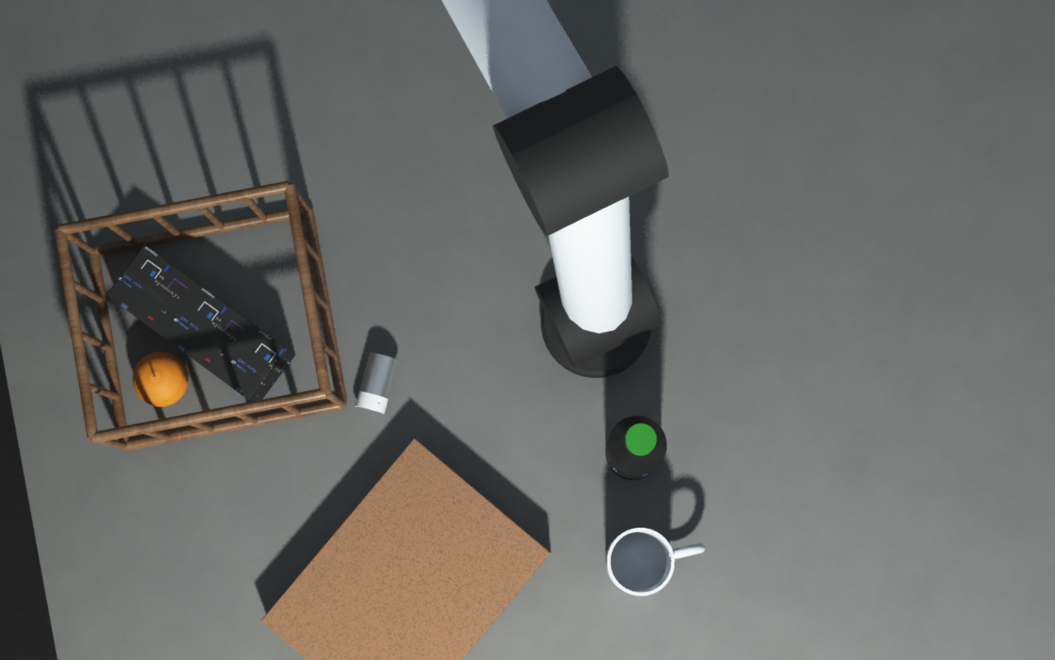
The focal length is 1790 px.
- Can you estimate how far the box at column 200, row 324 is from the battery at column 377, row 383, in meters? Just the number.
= 0.20
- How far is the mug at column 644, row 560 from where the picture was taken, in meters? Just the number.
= 1.94
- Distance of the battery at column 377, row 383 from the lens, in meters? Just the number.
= 1.94
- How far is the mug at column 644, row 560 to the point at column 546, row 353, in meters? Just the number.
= 0.25
